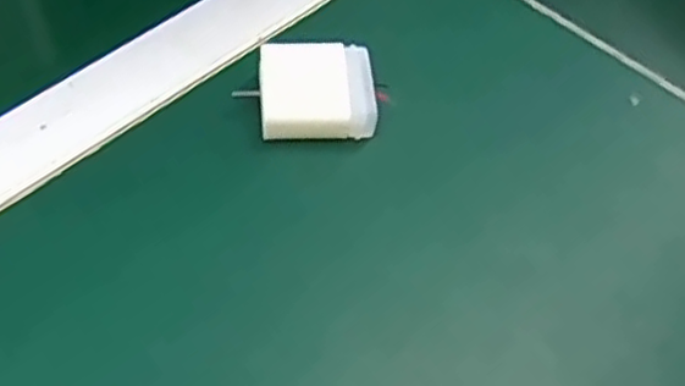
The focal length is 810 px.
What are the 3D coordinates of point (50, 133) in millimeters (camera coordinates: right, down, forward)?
(-123, -25, 334)

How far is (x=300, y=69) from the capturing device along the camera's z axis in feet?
1.15

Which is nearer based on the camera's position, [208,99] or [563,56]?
[208,99]

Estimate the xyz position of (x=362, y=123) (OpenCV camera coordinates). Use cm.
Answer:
(0.8, -2.8, 34.3)

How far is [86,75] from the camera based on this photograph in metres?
0.36

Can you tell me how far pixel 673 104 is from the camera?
0.39 meters

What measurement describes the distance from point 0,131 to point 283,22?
141 millimetres

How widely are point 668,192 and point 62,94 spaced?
26.1cm

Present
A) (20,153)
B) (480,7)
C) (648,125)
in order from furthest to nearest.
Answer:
1. (480,7)
2. (648,125)
3. (20,153)

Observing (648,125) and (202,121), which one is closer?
(202,121)

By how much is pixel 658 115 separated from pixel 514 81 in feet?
0.21

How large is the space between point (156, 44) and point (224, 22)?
0.04m

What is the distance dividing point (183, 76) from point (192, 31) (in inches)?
1.16

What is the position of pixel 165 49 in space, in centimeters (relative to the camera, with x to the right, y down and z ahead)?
(-8.1, -6.5, 37.0)

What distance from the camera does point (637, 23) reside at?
42.7 centimetres

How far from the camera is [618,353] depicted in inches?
11.93

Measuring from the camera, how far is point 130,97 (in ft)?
1.14

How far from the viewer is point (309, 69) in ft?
1.15

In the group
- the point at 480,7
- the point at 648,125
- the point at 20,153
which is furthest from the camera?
the point at 480,7

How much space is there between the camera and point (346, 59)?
35.2 centimetres

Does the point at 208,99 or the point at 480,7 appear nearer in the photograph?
the point at 208,99

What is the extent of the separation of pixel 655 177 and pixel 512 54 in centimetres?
8.8

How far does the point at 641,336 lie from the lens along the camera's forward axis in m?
0.31
